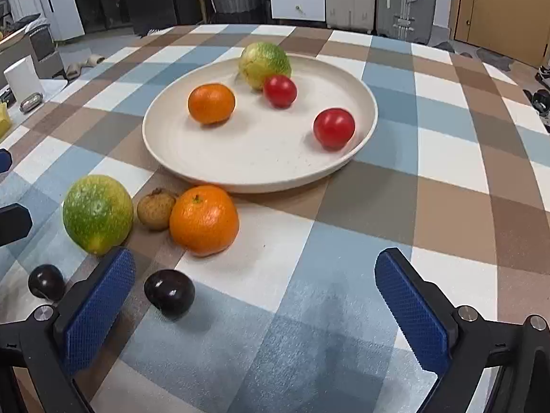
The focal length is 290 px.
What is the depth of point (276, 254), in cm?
16.7
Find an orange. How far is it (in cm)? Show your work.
Location: (203, 218)
Edges: (188, 249), (223, 190)
Span in pixels = √((223 − 188)² + (249 − 190)²) = 69 px
Real span ≈ 3.9 cm
Distance from the camera = focal length × real span / span in pixels = 290 × 3.9 / 69 = 16.4 cm
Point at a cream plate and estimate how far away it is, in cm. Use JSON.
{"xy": [264, 149], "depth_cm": 22.9}
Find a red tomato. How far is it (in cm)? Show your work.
Location: (332, 125)
Edges: (321, 112), (347, 142)
Span in pixels = √((347 − 321)² + (142 − 112)²) = 40 px
Real span ≈ 3.0 cm
Distance from the camera = focal length × real span / span in pixels = 290 × 3.0 / 40 = 21.8 cm
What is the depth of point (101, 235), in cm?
14.9
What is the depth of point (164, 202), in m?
0.18
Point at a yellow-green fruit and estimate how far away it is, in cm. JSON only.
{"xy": [97, 209], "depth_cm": 14.9}
